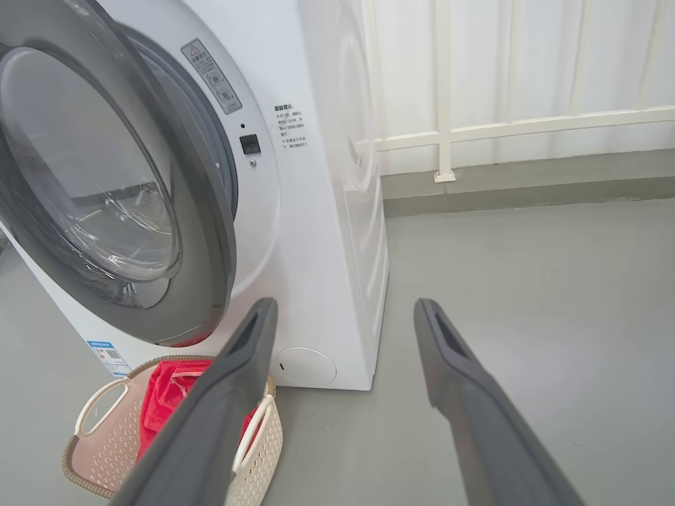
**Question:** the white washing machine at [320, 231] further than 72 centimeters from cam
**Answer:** no

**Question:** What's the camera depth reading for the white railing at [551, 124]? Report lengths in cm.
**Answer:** 121.8 centimeters or so.

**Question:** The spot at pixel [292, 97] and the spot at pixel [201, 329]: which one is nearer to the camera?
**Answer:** The spot at pixel [292, 97] is the nearer one.

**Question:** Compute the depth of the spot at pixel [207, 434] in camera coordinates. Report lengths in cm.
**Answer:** Maybe 6.2 centimeters.

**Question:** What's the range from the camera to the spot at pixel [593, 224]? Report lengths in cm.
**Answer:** I'd estimate 105.4 centimeters.

